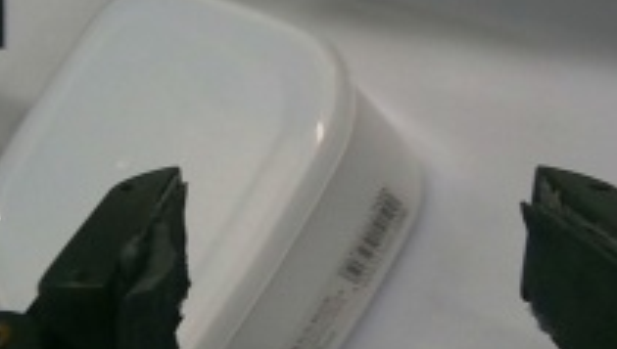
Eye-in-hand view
Along the camera's viewing axis, the point at <436, 80> is 21 cm out.
In this image, the depth of the point at <368, 156> is roughly 17 cm.
The distance between the lens and the point at <51, 318> is 7 cm.
